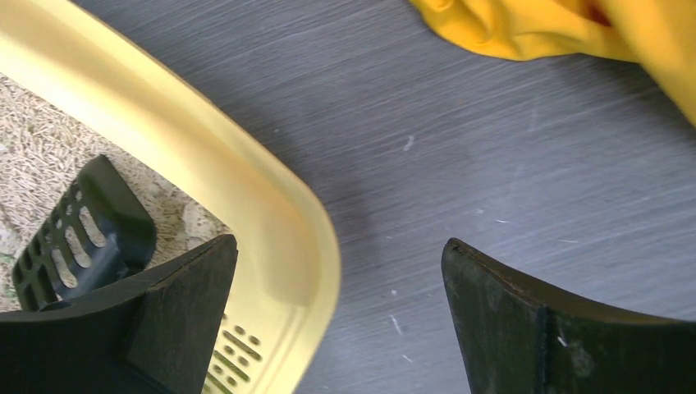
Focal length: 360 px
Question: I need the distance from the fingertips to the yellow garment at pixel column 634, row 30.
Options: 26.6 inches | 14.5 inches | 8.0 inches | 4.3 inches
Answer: 8.0 inches

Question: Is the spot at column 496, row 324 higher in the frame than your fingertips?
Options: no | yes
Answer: no

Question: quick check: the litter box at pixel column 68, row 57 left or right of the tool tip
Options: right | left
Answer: left

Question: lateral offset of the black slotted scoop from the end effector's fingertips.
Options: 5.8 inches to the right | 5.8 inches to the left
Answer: 5.8 inches to the left

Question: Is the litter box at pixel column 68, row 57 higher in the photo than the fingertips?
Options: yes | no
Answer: yes

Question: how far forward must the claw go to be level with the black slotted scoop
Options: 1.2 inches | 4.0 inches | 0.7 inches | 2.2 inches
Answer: 1.2 inches

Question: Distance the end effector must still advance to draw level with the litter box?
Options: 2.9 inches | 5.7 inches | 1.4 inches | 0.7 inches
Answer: 2.9 inches

